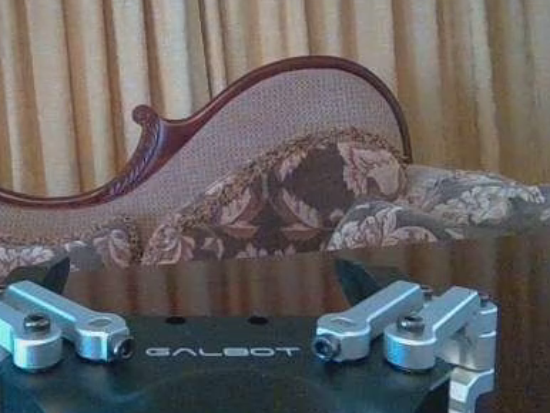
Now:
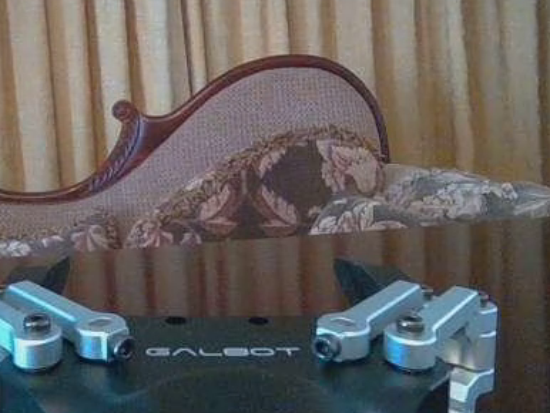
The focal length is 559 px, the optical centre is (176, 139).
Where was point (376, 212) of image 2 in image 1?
[400, 217]
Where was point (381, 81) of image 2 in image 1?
[402, 81]
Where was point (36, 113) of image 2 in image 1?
[56, 117]
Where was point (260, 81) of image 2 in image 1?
[280, 83]
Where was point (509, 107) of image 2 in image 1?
[535, 104]
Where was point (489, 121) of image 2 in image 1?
[514, 118]
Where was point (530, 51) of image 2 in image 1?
out of view
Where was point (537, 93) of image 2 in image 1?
out of view
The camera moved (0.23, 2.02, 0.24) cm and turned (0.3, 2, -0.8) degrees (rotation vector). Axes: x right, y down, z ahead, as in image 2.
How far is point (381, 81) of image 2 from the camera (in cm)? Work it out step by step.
In image 1: (402, 81)
Lens distortion: small
Without the rotation = (402, 81) rotated by (-0.3, -2, 0.8) degrees = (380, 88)
Disparity in y = 88 − 81 = 7 px, too small to triangulate
Depth ≈ 228.5 cm
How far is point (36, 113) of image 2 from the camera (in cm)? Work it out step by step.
In image 1: (56, 117)
Lens distortion: small
Without the rotation = (56, 117) rotated by (-0.3, -2, 0.8) degrees = (36, 118)
Disparity in y = 118 − 113 = 5 px, too small to triangulate
Depth ≈ 222.0 cm
